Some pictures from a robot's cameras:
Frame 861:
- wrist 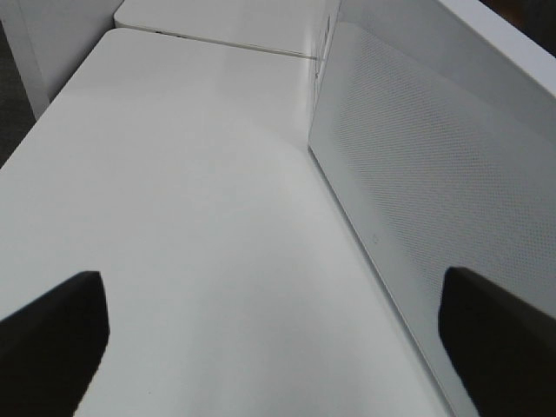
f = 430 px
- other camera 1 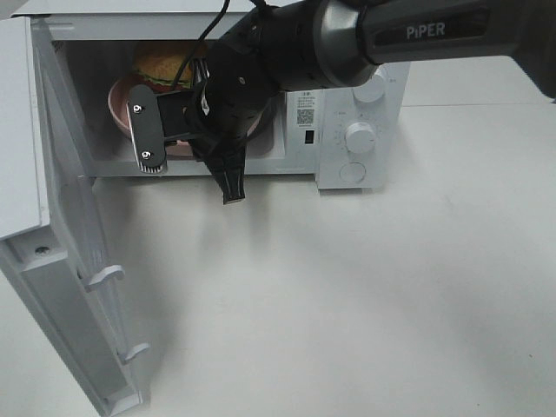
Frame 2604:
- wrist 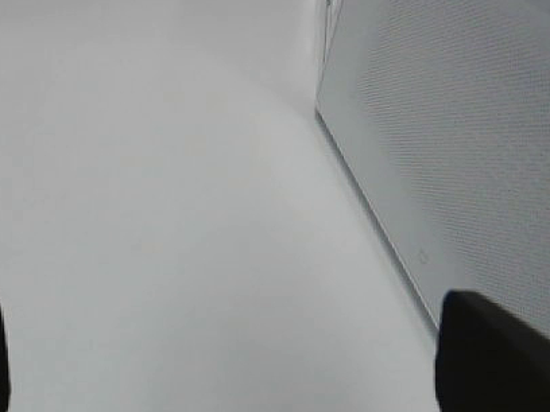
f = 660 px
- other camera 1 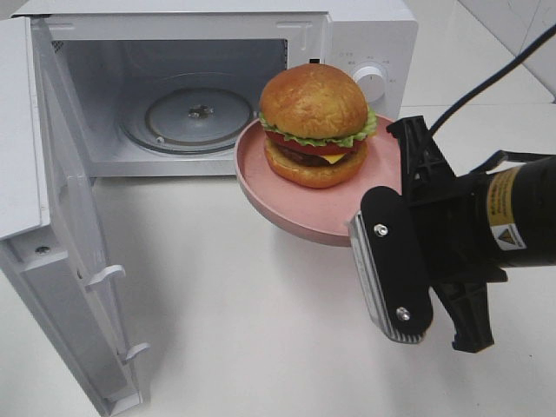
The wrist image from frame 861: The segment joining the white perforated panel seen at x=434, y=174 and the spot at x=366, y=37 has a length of 14 cm.
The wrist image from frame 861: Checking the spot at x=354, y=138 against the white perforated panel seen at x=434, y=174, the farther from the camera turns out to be the spot at x=354, y=138.
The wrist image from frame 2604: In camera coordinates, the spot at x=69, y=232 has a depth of 44 cm.
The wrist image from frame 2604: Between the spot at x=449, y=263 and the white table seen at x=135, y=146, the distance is 24 cm.
